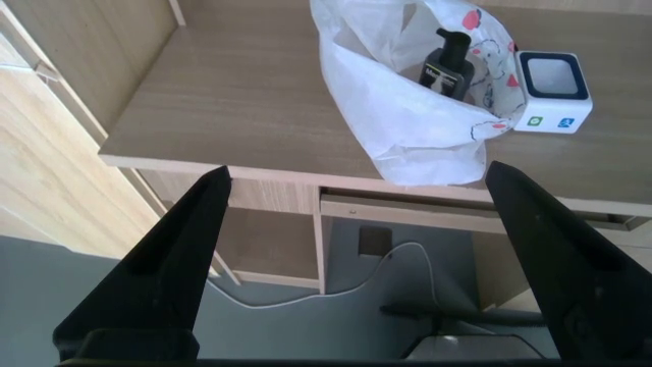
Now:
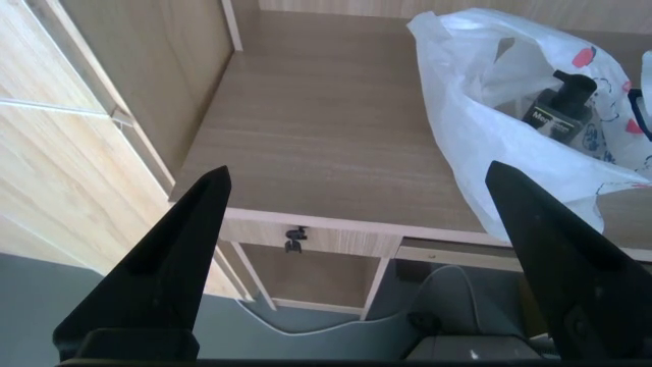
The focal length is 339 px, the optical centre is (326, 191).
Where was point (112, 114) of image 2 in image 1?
[36, 68]
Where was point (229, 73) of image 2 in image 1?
[170, 45]
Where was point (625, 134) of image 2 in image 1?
[506, 88]
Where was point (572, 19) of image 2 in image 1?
out of view
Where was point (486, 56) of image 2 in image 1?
[392, 22]
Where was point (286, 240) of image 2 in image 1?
hidden
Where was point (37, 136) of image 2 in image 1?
out of view
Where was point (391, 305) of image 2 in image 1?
[351, 280]
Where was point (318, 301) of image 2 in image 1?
[276, 273]
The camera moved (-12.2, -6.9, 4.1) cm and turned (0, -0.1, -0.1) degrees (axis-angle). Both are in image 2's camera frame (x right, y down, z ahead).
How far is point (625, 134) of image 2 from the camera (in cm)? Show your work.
Same point in image 1: (506, 88)
Lens distortion: small
Corrected for the turn = (506, 88) rotated by (0, 0.1, 0.1) degrees = (507, 88)
Shift in x = 507 - 625 = -118 px
Pixels from centre = 507 - 326 = 181 px
Depth = (focal length × move right - pixels from centre × move ahead) / shift = (339 × (-12.2) - 181 × 4.1) / (-118) = (-4135.8 - 742.1) / (-118) = -4877.9 / (-118) = 41.3 cm
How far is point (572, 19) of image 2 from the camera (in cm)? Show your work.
Same point in image 1: out of view, so can't triangulate
Depth by eye ≈ 65.6 cm
